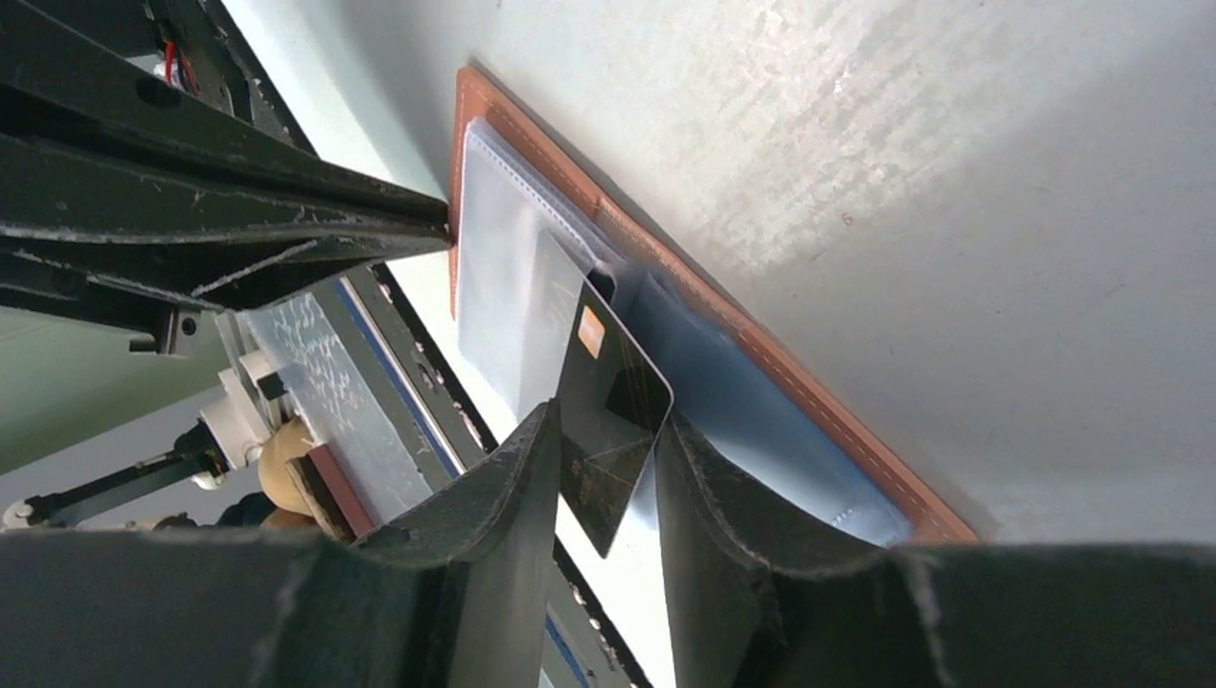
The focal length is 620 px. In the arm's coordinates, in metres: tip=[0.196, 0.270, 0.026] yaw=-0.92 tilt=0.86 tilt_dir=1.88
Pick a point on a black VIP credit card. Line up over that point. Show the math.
Black VIP credit card: at (614, 390)
Spot straight below the gripper: (617, 407)
Error right in the image ≈ -0.001 m
Error up in the image ≈ 0.005 m
Image right, in the arm's axes = (cos(yaw), sin(yaw)) = (cos(-0.92), sin(-0.92)) = (0.606, -0.796)
Image up, in the arm's axes = (-sin(yaw), cos(yaw)) = (0.796, 0.606)
Move = error right * image right + error up * image up = -0.001 * (0.606, -0.796) + 0.005 * (0.796, 0.606) = (0.003, 0.004) m
Target = tip + move = (0.196, 0.270) + (0.003, 0.004) = (0.199, 0.274) m
Length of the move = sqrt(0.003^2 + 0.004^2) = 0.005 m
Lined up already (within 0.02 m)? 0.005 < 0.02, so yes
